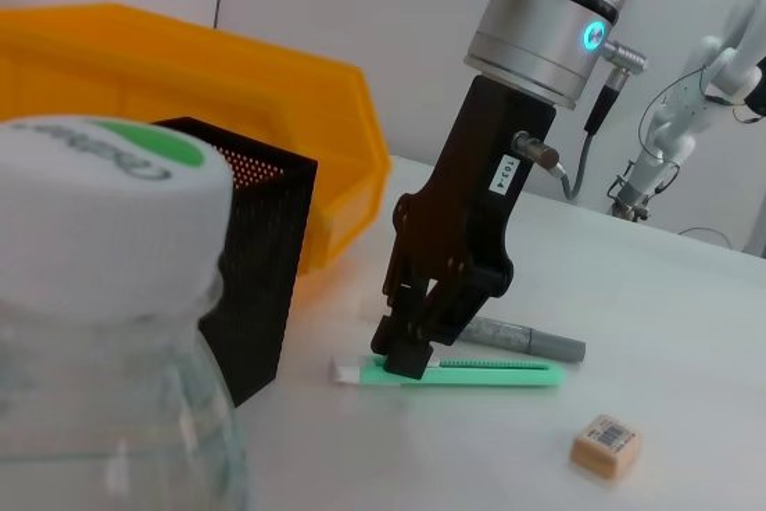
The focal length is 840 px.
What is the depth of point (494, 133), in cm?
35.5
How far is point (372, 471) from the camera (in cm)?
34.9
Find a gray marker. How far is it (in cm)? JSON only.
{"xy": [482, 331], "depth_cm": 47.4}
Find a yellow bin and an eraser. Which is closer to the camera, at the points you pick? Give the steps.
Yellow bin: pixel (97, 59), depth ≈ 43.9 cm
Eraser: pixel (605, 449), depth ≈ 37.9 cm
Comparison: 37.9 < 43.9
Answer: eraser
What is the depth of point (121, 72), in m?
0.44
